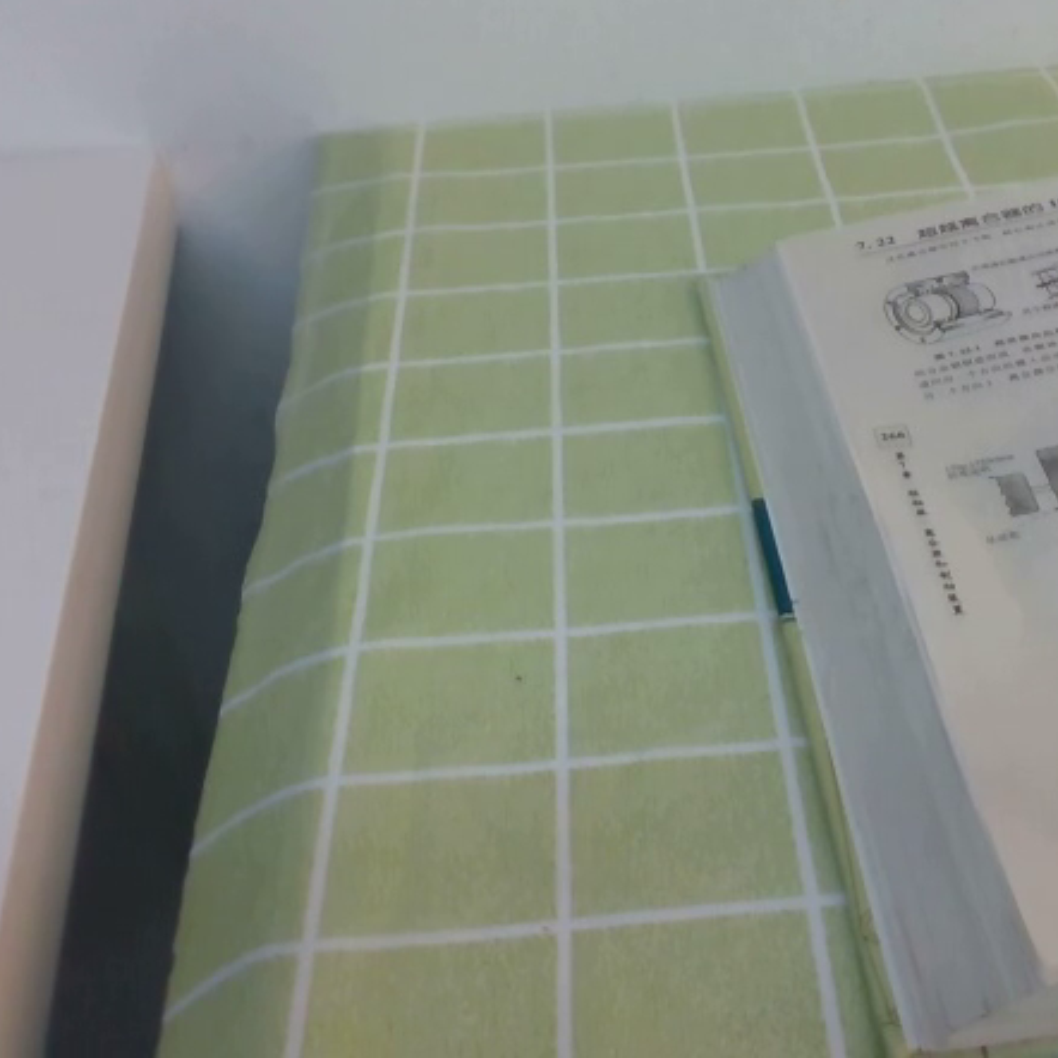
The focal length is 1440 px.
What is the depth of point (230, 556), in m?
0.722
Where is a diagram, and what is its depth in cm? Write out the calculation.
Pixel: (932, 309)
Opposite edges: (889, 323), (990, 291)
Size in pixels = sqrt((990 - 889)^2 + (323 - 291)^2) = 106 px
Real size ≈ 3.1 cm
Distance from the camera = focal length * real size / size in pixels = 1440 * 3.1 / 106 = 42.1 cm
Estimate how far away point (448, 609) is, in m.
0.362
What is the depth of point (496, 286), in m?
0.484
